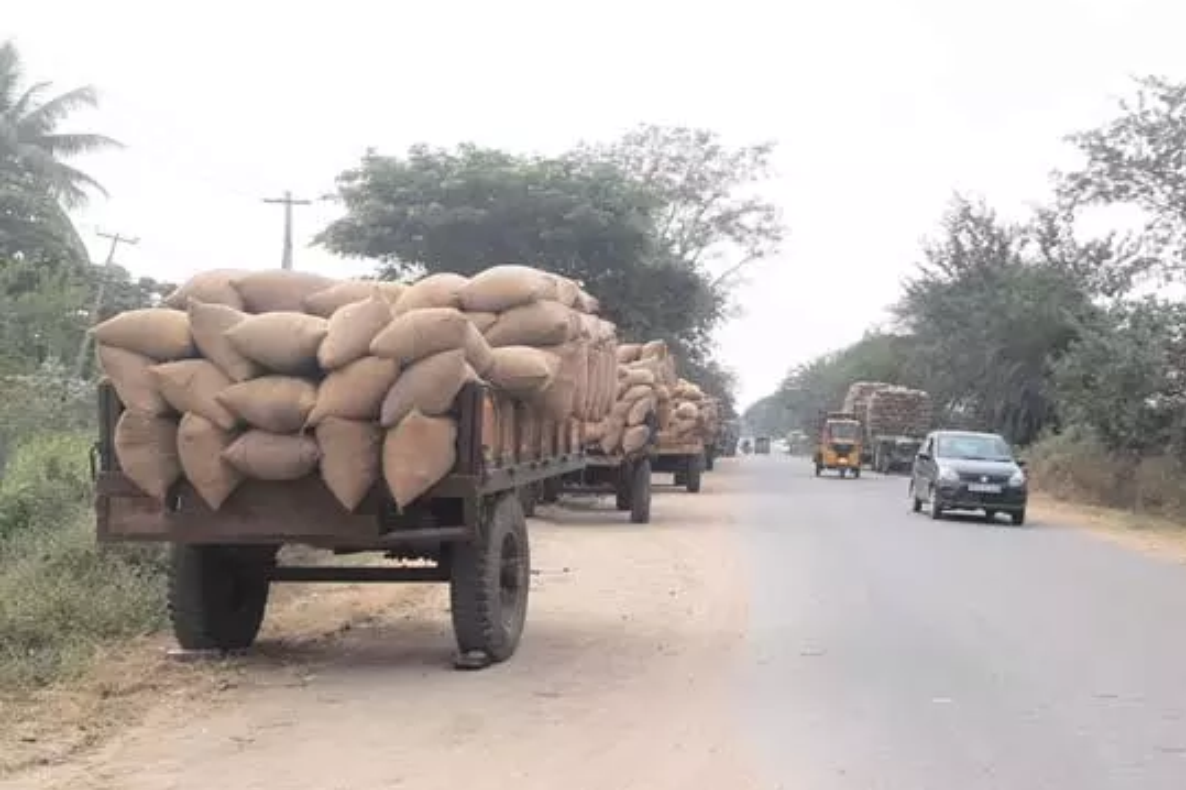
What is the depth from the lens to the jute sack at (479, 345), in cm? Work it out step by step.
Opposite edges: (466, 320), (485, 376)
Real span parallel to the image plane ~ 36.3 cm
Span in pixels = sqrt((485 - 466)**2 + (376 - 320)**2) = 59 px
Focal length ~ 1470 px
Distance from the camera = focal length * real span / span in pixels = 1470 * 36.3 / 59 = 904.4 cm
